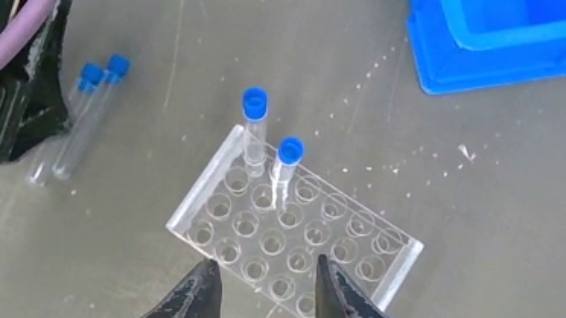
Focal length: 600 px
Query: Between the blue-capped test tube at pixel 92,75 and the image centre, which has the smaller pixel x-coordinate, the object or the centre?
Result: the object
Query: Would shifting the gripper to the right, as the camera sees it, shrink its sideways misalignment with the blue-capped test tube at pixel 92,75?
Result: no
